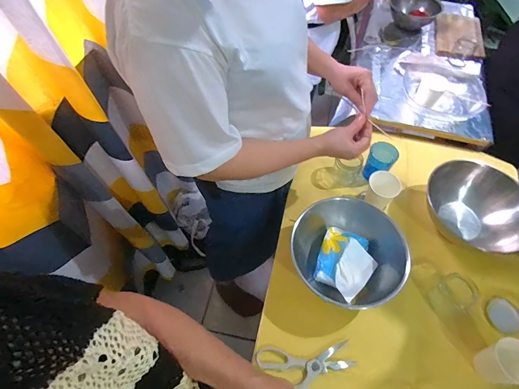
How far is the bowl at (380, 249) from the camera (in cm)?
66.7
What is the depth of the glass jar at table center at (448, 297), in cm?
63.3
